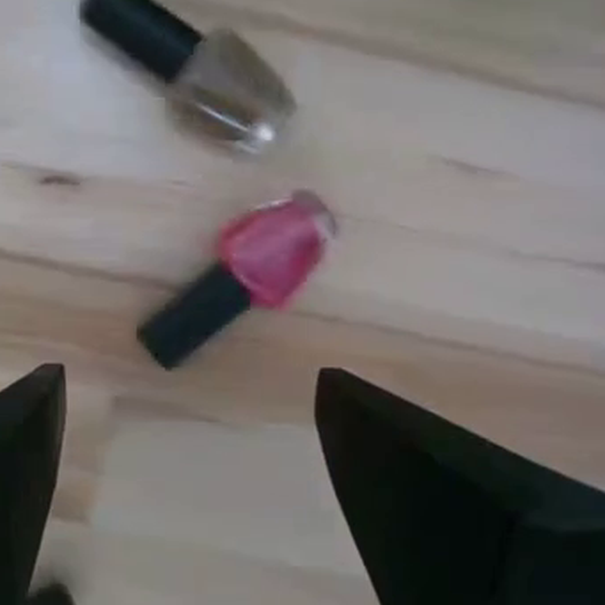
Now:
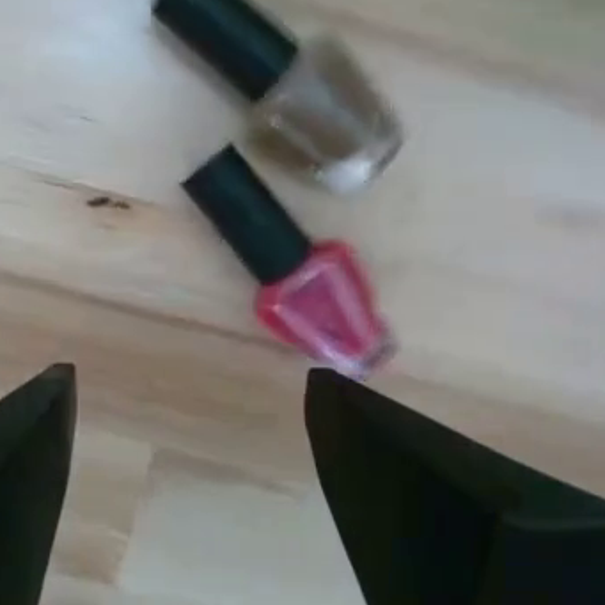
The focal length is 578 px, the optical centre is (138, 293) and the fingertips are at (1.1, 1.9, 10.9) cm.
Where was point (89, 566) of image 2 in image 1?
[62, 508]
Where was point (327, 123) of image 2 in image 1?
[230, 100]
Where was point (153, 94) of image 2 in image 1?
[91, 87]
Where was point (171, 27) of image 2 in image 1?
[96, 29]
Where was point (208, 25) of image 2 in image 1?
[126, 25]
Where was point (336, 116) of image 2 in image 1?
[237, 94]
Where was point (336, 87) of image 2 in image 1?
[235, 70]
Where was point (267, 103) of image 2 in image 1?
[179, 87]
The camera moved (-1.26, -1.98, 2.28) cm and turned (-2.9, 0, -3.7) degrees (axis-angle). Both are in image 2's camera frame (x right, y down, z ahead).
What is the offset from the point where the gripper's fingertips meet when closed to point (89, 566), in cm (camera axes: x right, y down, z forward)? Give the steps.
In image 1: (62, 508)
Lens distortion: small
Corrected for the turn = (62, 508) rotated by (2.9, 0, 3.7) degrees = (51, 470)
Parallax in y = 470 - 566 = -96 px
Pixels from centre = 470 - 293 = 177 px
Depth = (focal length * move down - pixels from centre * move ahead) / parallax = (578 * (-1.98) - 177 * 2.28) / (-96) = (-1144.44 - 403.56) / (-96) = -1548 / (-96) = 16.1 cm
Right of the camera = (x - centre x) * depth / focal length = (89 - 138) * 16.1 / 578 = -1.4 cm
Down from the camera = (y - centre y) * depth / focal length = (566 - 293) * 16.1 / 578 = 7.6 cm
Offset = (right, down, depth) - fingertips = (-1.4, 7.6, 16.1) - (1.1, 1.9, 10.9) = (-2.5, 5.7, 5.2) cm
Between the fingers? no
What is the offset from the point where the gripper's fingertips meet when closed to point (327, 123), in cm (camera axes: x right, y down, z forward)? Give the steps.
In image 1: (230, 100)
Lens distortion: small
Corrected for the turn = (230, 100) rotated by (2.9, 0, 3.7) degrees = (245, 73)
Parallax in x = 245 - 327 = -82 px
Pixels from centre = 245 - 138 = 107 px
Depth = (focal length * move right - pixels from centre * move ahead) / parallax = (578 * (-1.26) - 107 * 2.28) / (-82) = (-728.28 - 243.96) / (-82) = -972.24 / (-82) = 11.9 cm
Right of the camera = (x - centre x) * depth / focal length = (327 - 138) * 11.9 / 578 = 3.9 cm
Down from the camera = (y - centre y) * depth / focal length = (123 - 293) * 11.9 / 578 = -3.5 cm
Offset = (right, down, depth) - fingertips = (3.9, -3.5, 11.9) - (1.1, 1.9, 10.9) = (2.8, -5.4, 1.0) cm
Between the fingers? no
